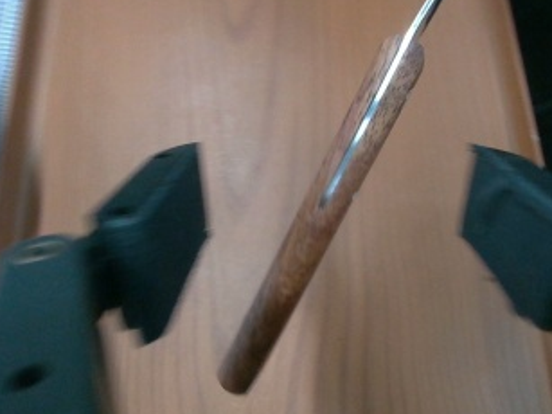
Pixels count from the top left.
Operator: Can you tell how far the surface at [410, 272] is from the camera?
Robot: 17.6 centimeters
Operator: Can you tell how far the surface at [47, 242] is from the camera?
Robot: 7.8 centimeters
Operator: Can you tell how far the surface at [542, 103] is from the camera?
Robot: 18.5 centimeters
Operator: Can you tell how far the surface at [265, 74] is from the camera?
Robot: 21.2 centimeters
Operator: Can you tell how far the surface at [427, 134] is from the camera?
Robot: 19.0 centimeters
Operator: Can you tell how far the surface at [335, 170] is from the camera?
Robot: 9.3 centimeters
